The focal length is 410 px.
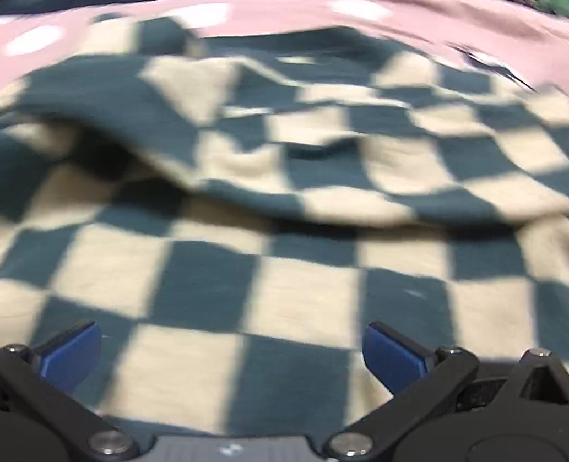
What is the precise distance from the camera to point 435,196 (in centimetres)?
22.8

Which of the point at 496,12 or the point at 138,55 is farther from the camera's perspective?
the point at 496,12

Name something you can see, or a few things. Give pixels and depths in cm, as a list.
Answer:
- pink spotted bedsheet (336, 3): 45.7 cm

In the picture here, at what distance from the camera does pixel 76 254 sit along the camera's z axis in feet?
0.627

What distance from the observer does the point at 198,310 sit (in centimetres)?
17.9

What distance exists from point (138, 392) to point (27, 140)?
151 mm

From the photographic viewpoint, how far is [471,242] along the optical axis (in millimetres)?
217

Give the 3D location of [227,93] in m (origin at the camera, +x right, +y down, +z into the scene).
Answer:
(-0.041, -0.101, 0.288)

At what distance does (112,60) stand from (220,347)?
0.598 ft

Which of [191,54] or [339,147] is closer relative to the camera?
[339,147]

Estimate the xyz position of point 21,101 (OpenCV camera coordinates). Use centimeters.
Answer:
(-14.9, -7.5, 19.0)

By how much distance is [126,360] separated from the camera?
15.9 centimetres

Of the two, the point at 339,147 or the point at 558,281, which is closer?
the point at 558,281

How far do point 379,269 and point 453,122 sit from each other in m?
0.142

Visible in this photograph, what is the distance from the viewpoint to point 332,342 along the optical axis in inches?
6.79

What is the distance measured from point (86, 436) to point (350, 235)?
6.97 inches

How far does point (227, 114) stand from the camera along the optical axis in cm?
26.5

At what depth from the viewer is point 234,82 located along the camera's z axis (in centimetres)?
29.9
